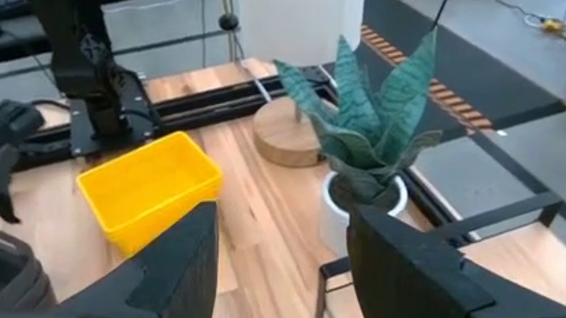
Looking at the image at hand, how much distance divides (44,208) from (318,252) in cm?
37.9

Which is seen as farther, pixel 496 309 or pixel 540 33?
pixel 540 33

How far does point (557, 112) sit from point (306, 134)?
188.3cm

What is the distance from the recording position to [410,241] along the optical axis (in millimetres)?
86

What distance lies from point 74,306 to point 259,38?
0.511 m

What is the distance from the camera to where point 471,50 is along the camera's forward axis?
2564 mm

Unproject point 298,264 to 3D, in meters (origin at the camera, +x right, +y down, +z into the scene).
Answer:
(0.016, 0.124, 0.538)

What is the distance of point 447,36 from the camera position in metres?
2.698

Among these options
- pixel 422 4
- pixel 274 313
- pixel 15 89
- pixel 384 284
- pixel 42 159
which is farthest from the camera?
pixel 422 4

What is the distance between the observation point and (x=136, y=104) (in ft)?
2.335

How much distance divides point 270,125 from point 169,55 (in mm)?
2121

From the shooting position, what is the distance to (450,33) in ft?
8.896

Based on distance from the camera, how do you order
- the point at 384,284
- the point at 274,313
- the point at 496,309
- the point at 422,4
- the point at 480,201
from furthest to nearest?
the point at 422,4, the point at 480,201, the point at 274,313, the point at 384,284, the point at 496,309

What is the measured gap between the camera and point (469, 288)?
0.069 metres

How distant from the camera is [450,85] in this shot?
90.71 inches

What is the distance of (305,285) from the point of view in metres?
0.517

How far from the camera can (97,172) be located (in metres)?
0.573

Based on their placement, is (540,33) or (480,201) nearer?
(480,201)

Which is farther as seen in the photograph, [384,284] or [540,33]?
[540,33]

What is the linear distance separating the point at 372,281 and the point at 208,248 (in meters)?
0.034

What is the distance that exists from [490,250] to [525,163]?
5.567 feet

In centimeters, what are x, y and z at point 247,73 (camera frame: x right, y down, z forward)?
(-7.0, -16.2, 84.7)

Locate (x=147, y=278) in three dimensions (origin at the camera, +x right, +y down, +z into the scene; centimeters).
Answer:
(-2.0, 1.8, 6.7)
